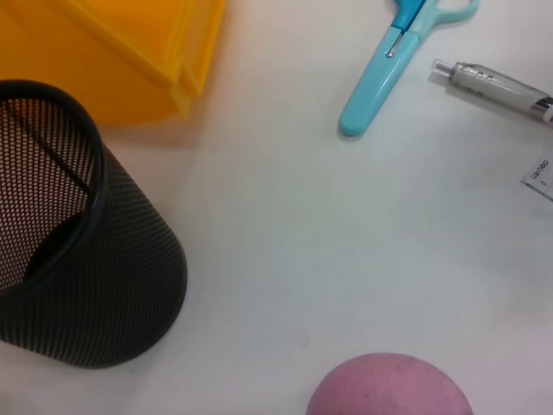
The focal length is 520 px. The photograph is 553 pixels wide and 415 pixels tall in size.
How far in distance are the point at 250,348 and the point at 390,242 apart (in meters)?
0.083

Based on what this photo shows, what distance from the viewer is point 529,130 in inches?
10.48

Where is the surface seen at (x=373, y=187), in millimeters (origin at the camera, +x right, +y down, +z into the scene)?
(52, -11, 264)

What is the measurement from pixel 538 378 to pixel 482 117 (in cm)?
12.9

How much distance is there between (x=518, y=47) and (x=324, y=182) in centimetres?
13.2

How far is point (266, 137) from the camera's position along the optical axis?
28.4cm

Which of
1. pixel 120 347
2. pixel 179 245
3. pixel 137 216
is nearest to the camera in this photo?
pixel 137 216

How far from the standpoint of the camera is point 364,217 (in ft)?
0.846

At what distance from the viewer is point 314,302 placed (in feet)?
0.799

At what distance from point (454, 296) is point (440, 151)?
0.246 feet

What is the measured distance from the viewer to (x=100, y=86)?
25.1 centimetres

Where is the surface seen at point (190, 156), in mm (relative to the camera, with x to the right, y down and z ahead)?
(-43, -29, 285)

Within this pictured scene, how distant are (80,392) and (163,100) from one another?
0.138m

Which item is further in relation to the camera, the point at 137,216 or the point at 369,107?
the point at 369,107

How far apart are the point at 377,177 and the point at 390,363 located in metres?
0.094

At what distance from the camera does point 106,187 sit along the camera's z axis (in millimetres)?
166

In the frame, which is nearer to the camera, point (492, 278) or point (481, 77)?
point (492, 278)

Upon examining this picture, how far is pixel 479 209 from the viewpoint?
252 millimetres

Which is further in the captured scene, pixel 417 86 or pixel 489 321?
pixel 417 86

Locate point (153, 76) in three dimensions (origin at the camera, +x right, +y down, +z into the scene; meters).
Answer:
(-0.050, -0.057, 0.228)

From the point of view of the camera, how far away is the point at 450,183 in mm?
260

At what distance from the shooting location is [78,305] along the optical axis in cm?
18.0

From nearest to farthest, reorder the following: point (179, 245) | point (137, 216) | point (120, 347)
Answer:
point (137, 216), point (120, 347), point (179, 245)
